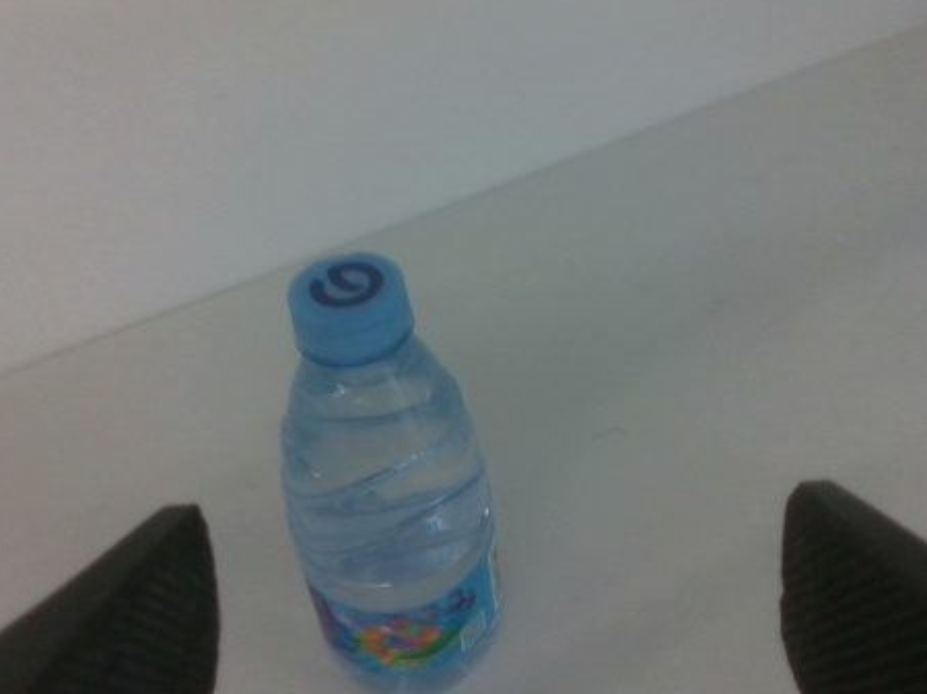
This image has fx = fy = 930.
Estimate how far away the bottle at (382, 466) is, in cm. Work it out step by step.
Actual size ≈ 5.9 cm
Edges: (283, 483), (480, 450)
Size in pixels = √((480 − 283)² + (483 − 450)²) = 200 px
Distance = focal length × actual size ÷ size in pixels = 930 × 5.9 ÷ 200 = 27.4 cm
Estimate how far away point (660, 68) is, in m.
0.610
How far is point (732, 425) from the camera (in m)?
0.419
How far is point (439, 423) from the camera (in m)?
0.265
